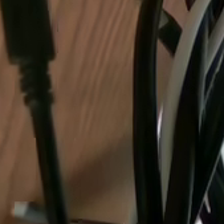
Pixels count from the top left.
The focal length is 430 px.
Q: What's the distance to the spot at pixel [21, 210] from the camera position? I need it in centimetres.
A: ~48.3 centimetres
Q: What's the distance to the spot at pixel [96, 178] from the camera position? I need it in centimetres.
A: ~48.8 centimetres
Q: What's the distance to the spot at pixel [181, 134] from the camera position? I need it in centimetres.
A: ~9.6 centimetres
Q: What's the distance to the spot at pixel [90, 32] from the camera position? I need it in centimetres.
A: ~30.8 centimetres
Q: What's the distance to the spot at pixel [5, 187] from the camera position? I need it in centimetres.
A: ~43.7 centimetres
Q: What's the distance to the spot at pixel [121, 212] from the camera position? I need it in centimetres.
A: ~59.3 centimetres
